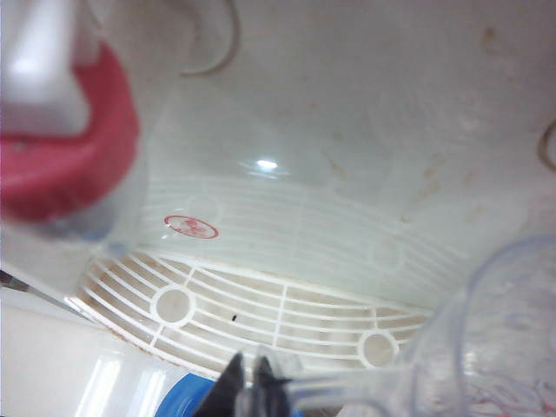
> Give me the depth of the point at (227, 329).
22.2 cm
> how about the point at (193, 291), is it farther than 30 cm from the camera
Write 1 for yes and 0 for no.
0
> What distance separates the point at (412, 193) from the camera?
12.2 cm
> How far is the point at (388, 145) located from the point at (221, 13)?
5.2 cm
